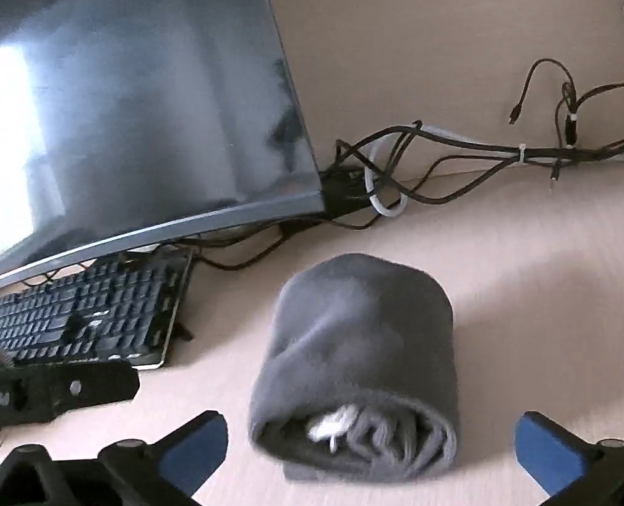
| point (26, 341) camera distance | 495 millimeters |
| 3D dist point (38, 358) to point (134, 113) | 300 millimeters |
| distance the dark curved monitor near (99, 86) to point (321, 112) | 256 millimeters |
| dark grey garment pixel | (359, 364) |
| black keyboard position in the image | (80, 314) |
